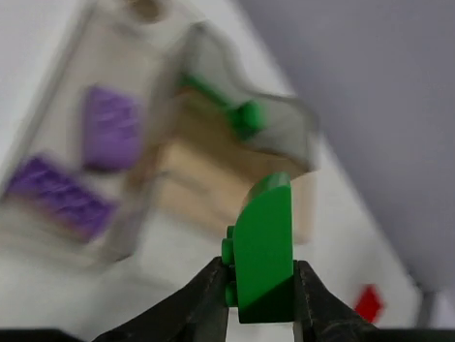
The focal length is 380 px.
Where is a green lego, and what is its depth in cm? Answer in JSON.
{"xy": [257, 246], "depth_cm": 12.4}
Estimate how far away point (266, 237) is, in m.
0.124
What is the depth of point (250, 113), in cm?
40.2
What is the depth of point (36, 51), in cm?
29.9
